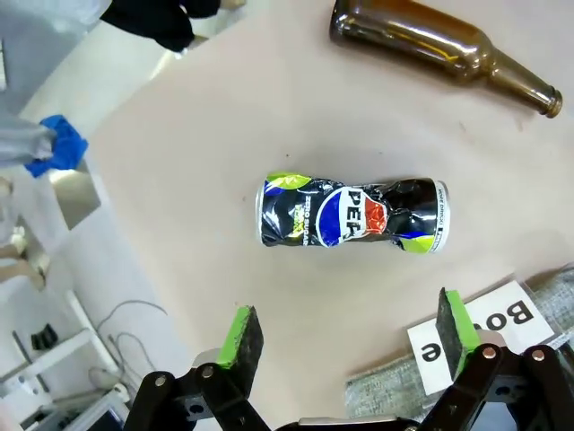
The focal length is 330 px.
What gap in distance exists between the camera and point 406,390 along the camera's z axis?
0.21 metres

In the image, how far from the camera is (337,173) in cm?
25.3

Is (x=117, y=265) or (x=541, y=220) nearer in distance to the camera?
(x=541, y=220)

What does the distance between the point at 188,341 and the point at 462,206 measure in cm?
28.2

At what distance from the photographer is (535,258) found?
0.23 metres

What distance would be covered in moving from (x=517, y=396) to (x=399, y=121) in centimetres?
21.2

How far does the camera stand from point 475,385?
75 mm

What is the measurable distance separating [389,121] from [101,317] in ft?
5.25

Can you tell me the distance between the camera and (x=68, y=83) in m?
1.19

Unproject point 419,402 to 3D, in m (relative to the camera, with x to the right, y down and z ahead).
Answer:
(0.096, 0.132, 0.196)

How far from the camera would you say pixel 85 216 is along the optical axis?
1306 mm

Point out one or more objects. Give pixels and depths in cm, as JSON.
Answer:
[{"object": "brown bottle", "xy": [439, 46], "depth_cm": 18.6}]

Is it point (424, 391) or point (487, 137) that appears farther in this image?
point (487, 137)

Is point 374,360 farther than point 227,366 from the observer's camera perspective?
Yes

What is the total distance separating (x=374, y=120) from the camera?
24.3cm

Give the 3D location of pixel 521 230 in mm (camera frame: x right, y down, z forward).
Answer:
(206, 9, 234)

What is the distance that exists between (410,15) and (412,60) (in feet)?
0.11

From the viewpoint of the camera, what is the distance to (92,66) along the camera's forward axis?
1152 mm
